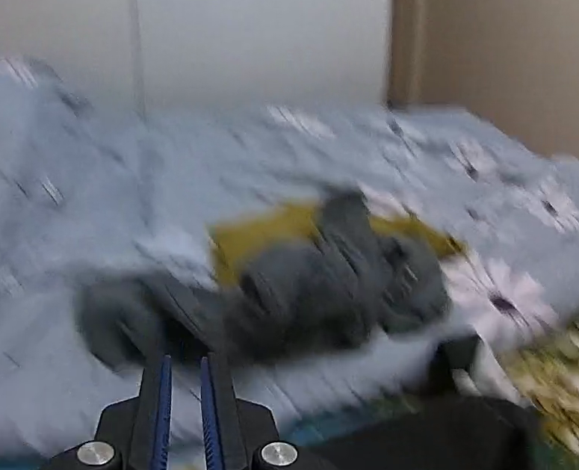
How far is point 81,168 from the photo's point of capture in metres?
0.94

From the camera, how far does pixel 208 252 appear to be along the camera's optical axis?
73.6cm

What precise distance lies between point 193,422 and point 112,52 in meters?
1.40

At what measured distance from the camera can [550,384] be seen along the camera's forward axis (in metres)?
0.56

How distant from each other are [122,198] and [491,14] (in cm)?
256.1

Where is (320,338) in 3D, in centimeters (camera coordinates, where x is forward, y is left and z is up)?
(53.9, -3.9, -12.1)

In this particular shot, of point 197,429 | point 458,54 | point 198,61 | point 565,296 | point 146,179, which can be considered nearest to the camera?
point 197,429

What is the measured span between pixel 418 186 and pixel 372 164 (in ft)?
0.44

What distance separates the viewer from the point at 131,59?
1482mm

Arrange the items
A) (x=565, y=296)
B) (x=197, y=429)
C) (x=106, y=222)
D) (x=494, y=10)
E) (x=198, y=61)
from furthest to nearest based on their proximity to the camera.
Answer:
(x=494, y=10) > (x=198, y=61) > (x=106, y=222) > (x=565, y=296) > (x=197, y=429)

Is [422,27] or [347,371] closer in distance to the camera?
[347,371]

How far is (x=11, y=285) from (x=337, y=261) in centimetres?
46.6

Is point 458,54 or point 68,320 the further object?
point 458,54

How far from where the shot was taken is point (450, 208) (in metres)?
0.89

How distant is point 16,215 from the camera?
0.71m

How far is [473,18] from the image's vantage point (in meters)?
2.58

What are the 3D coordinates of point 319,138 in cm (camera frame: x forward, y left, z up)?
(120.7, -8.5, 25.3)

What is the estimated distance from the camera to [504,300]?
0.64m

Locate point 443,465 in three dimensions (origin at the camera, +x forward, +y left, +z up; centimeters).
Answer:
(37.9, -15.6, -21.0)

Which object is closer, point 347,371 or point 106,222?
point 347,371

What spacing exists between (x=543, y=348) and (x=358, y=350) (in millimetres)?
330

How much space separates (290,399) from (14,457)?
0.32 metres

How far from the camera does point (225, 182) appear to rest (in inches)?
38.18
